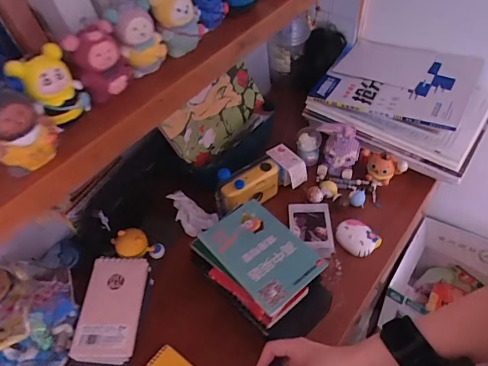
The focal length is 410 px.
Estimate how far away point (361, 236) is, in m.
0.616
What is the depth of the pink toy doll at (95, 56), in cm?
29.9
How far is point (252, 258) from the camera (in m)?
0.520
